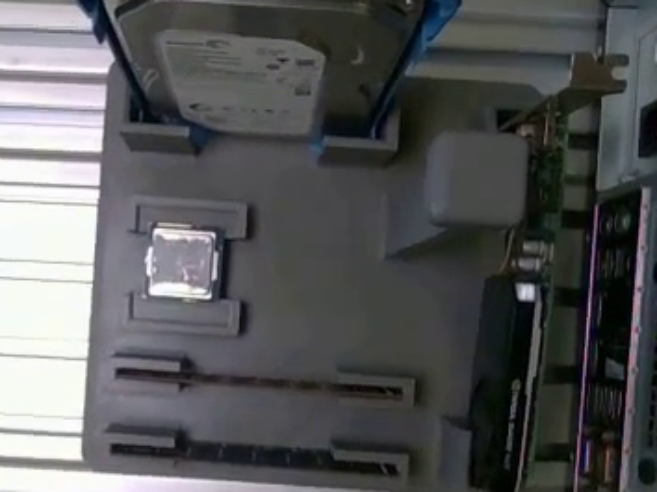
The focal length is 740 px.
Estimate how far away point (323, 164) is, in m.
0.358
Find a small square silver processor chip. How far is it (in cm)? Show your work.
Location: (180, 253)
Edges: (145, 260), (219, 265)
Apparent size = √((219 − 145)² + (265 − 260)²) = 74 px
Physical size ≈ 3.6 cm
Depth = focal length × physical size / apparent size = 740 × 3.6 / 74 = 36.0 cm
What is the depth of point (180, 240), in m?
0.352
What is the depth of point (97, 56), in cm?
37.0
